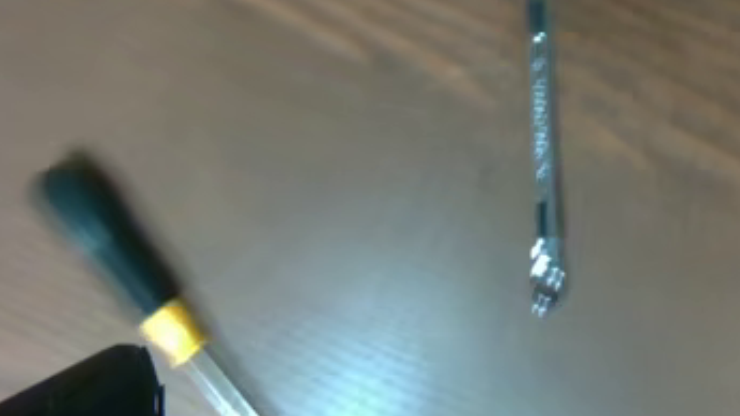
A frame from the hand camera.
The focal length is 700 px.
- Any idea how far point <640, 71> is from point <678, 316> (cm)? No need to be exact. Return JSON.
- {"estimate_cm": 11}
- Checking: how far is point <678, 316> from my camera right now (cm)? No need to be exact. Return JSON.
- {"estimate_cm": 29}
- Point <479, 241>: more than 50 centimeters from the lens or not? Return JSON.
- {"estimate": false}
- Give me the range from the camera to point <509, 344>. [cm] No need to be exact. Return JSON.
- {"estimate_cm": 30}
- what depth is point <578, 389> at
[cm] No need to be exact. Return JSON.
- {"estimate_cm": 30}
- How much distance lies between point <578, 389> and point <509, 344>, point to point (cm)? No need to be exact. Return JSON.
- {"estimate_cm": 4}
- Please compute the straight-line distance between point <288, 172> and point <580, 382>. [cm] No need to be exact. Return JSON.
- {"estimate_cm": 16}
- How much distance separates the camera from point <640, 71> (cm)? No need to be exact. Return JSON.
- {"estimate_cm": 28}
